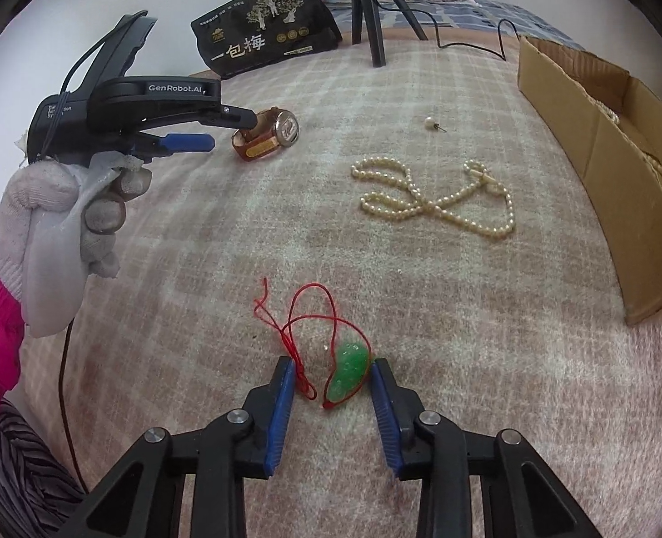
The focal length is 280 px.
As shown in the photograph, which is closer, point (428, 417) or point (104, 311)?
point (428, 417)

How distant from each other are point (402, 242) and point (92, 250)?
185 millimetres

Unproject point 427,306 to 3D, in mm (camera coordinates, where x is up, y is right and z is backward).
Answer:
(-17, 44, -122)

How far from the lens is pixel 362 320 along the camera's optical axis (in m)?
0.127

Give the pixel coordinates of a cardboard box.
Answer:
(599, 156)

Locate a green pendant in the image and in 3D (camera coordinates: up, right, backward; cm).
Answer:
(349, 372), at (-4.5, 0.8, -11.6)

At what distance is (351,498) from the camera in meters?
0.089

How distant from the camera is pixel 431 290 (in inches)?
4.91

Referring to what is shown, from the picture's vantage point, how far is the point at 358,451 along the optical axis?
3.91 inches

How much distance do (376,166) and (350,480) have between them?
176 millimetres

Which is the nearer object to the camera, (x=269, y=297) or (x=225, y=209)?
(x=269, y=297)

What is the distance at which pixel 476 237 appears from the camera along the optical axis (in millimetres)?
130

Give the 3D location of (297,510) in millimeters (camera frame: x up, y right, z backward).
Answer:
(-108, -15, -90)

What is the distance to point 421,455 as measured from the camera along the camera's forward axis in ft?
0.191

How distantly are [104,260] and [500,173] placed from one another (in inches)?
10.15

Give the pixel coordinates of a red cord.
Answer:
(313, 311)

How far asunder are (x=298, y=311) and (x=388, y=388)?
0.212 feet

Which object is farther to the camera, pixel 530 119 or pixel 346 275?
pixel 530 119

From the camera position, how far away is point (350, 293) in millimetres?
135

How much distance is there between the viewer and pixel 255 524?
8.9cm

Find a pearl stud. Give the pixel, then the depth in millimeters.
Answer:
(430,123), 181 millimeters

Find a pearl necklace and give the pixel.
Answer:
(427,206)
